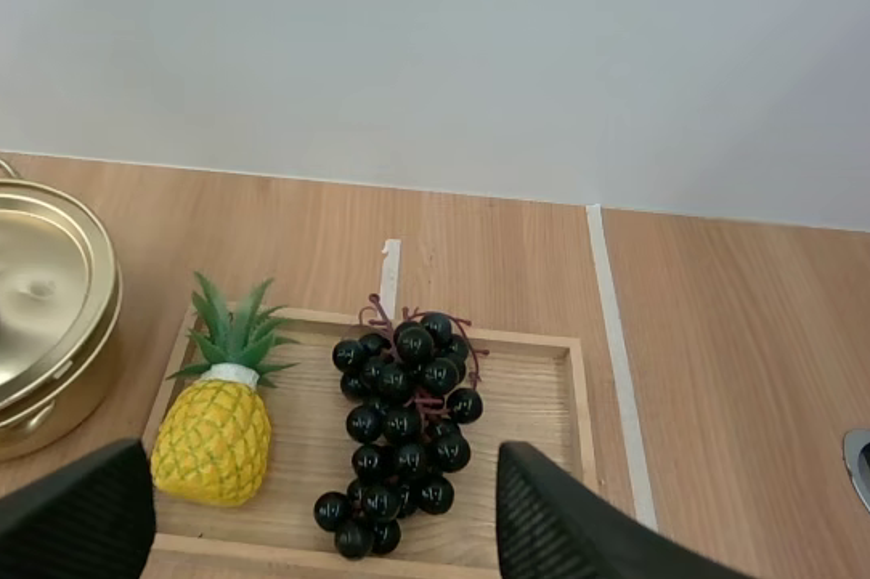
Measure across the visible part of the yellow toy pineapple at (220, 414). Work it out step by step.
True span ≈ 12.4 cm
Opposite edges: (199, 501), (250, 293)
Span in the image = √((250 − 199)² + (501 − 293)²) = 214 px
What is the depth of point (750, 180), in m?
0.488
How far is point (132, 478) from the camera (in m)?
0.109
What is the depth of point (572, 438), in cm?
38.2
